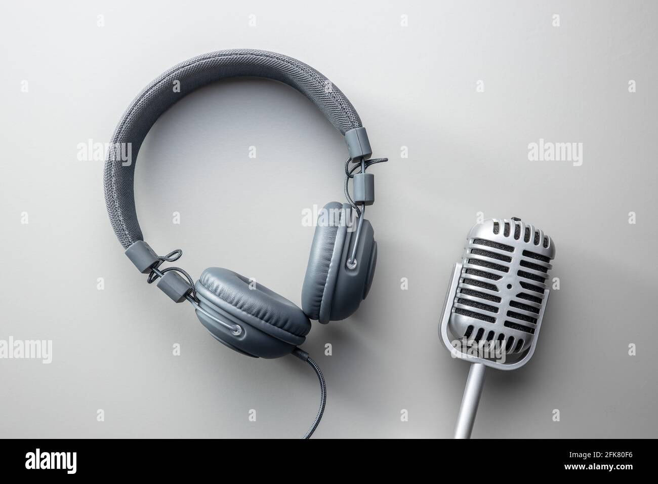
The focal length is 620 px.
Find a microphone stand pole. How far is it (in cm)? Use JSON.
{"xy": [469, 401], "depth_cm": 37.6}
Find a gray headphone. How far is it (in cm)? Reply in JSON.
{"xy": [230, 288], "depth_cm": 34.7}
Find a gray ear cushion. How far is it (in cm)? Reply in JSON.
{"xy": [324, 262], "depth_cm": 34.7}
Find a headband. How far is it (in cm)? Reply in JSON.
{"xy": [196, 80], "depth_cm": 39.3}
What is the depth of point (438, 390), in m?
0.409
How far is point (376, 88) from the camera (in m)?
0.416
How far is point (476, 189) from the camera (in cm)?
41.4
